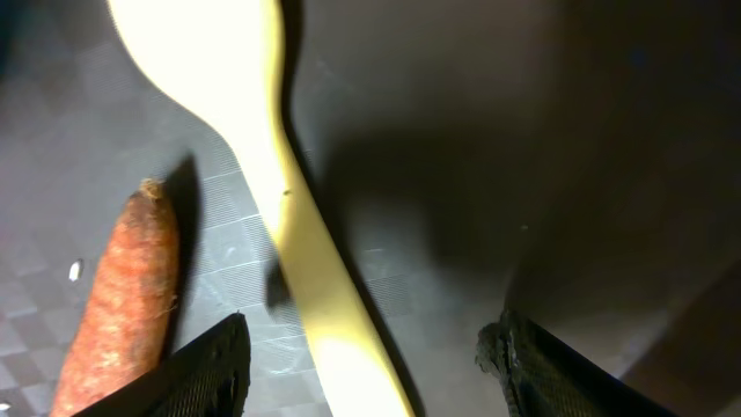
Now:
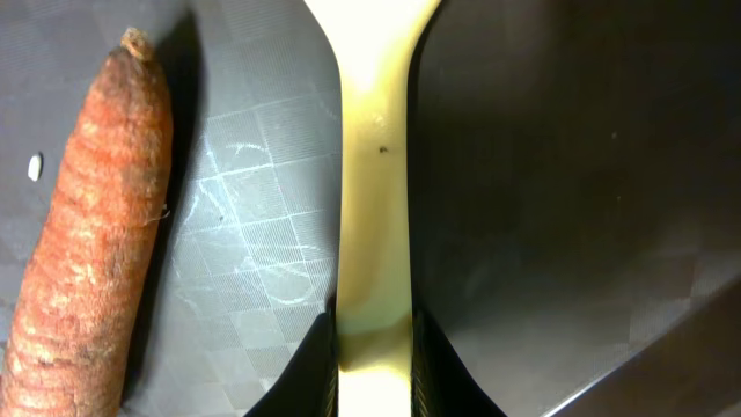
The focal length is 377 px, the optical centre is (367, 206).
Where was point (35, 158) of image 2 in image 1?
[75, 264]
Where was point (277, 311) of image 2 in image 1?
[269, 380]
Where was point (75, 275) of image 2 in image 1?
[104, 360]
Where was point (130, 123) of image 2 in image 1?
[146, 244]
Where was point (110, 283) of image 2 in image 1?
[131, 364]
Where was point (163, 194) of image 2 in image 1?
[172, 290]
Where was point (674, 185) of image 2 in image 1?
[583, 263]
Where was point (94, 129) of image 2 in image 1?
[120, 250]
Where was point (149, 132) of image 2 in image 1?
[161, 249]
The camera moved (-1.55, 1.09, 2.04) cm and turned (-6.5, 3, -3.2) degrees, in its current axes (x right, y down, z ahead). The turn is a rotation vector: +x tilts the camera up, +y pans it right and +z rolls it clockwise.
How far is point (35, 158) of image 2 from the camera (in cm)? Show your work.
Same point in image 1: (75, 264)
Lens distortion: small
Corrected for the turn = (75, 264) rotated by (6.5, -3, 3.2) degrees = (43, 205)
Shift in y = 205 - 158 = 47 px
Pixels from centre = 205 - 206 = -1 px
Depth = (focal length × move down - pixels from centre × move ahead) / shift = (377 × 1.09 - (-1) × 2.04) / 47 = (410.93 - (-2.04)) / 47 = 412.97 / 47 = 8.8 cm
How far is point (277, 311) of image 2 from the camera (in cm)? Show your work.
Same point in image 1: (269, 380)
Lens distortion: small
Corrected for the turn = (269, 380) rotated by (6.5, -3, 3.2) degrees = (244, 327)
Shift in x = 244 - 277 = -33 px
Pixels from centre = 244 - 367 = -123 px
Depth = (focal length × move right - pixels from centre × move ahead) / shift = (377 × (-1.55) - (-123) × 2.04) / (-33) = (-584.35 - (-250.92)) / (-33) = -333.43 / (-33) = 10.1 cm
